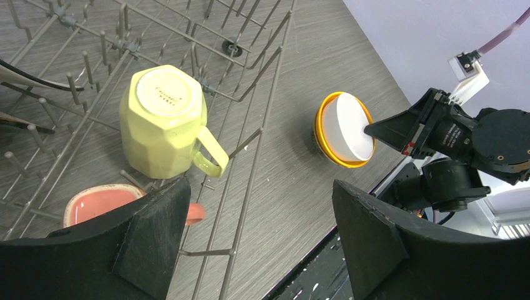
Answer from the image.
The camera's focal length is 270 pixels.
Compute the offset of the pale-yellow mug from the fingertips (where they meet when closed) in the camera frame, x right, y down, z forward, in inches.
(-3.1, -1.3, 2.8)
